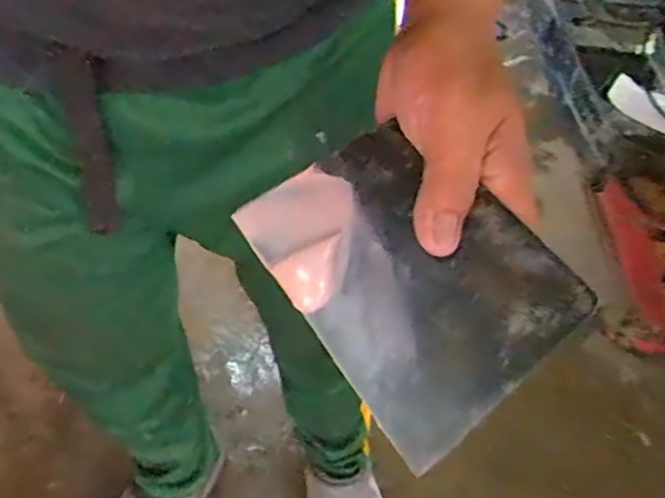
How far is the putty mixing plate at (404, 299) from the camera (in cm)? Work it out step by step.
Opposite edges: (322, 159), (498, 404)
Physical size ≈ 13.1 cm
Apparent size = √((498 - 322)² + (404 - 159)²) = 302 px
Focal length ≈ 650 px
Depth = focal length · physical size / apparent size = 650 · 13.1 / 302 = 28.2 cm
